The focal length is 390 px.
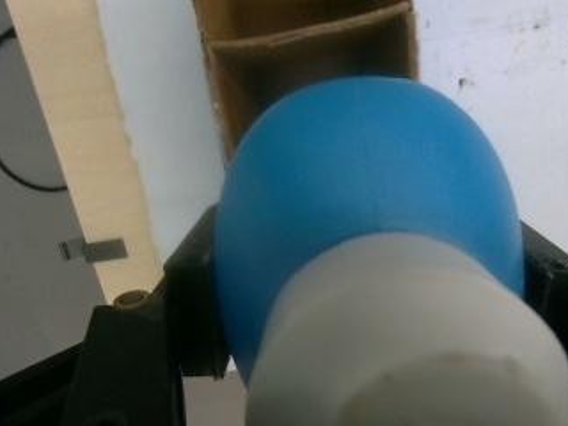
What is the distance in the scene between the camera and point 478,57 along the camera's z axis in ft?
1.053

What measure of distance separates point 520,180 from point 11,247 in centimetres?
130.7

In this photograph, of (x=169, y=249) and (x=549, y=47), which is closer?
(x=549, y=47)

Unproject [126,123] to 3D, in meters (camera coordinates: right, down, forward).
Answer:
(-0.146, -0.084, 0.372)

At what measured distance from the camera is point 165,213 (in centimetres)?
39.2

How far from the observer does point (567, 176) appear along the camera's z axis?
340 millimetres

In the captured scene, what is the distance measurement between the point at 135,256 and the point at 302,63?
0.857 ft

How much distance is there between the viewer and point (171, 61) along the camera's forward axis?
1.154ft

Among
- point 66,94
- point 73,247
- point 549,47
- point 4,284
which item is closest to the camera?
point 549,47

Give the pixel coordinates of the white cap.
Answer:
(410, 347)

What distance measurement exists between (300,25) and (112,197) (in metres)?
0.247

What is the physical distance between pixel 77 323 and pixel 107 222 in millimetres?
976

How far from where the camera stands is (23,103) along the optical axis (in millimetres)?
1061

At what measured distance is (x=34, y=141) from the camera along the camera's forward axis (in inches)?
42.66

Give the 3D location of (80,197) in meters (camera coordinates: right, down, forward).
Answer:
(-0.204, -0.015, 0.406)

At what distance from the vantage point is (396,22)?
18.5cm

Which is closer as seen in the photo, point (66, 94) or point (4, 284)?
point (66, 94)

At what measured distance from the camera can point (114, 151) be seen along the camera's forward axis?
0.389 meters
